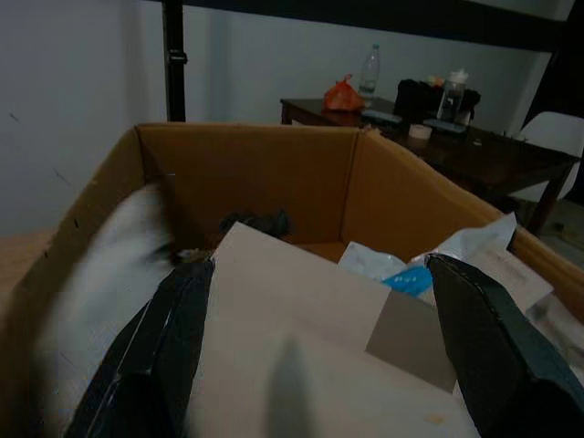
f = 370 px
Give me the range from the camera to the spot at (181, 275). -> Approximately 9.2 cm
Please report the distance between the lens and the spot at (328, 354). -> Approximately 14.4 cm
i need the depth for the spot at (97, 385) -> Approximately 6.5 cm
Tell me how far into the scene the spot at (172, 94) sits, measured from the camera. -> Approximately 83.3 cm
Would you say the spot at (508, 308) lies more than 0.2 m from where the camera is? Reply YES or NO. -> NO
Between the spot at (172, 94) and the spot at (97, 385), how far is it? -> Approximately 85.9 cm
